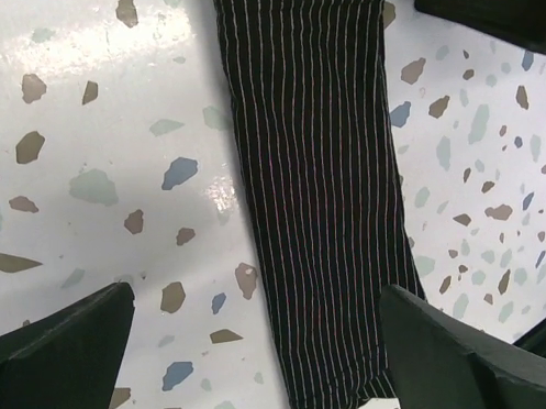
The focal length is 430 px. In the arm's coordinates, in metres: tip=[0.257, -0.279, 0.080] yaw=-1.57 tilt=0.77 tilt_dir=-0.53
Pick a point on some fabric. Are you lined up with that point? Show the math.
Fabric: pixel (300, 20)
Spot straight below the gripper: (198, 249)
Gap right in the image ≈ 0.049 m
Gap up in the image ≈ 0.108 m
Image right, in the arm's axes = (cos(yaw), sin(yaw)) = (cos(-1.57), sin(-1.57)) = (0.001, -1.000)
Image up, in the arm's axes = (-sin(yaw), cos(yaw)) = (1.000, 0.001)
Move = gap right · image right + gap up · image up = 0.049 · (0.001, -1.000) + 0.108 · (1.000, 0.001) = (0.108, -0.049) m
Target = tip + move = (0.257, -0.279) + (0.108, -0.049) = (0.365, -0.328) m
Length of the move = √(0.108² + (-0.049)²) = 0.119 m
Lined up (within 0.02 m)? 0.119 ≥ 0.02, so no
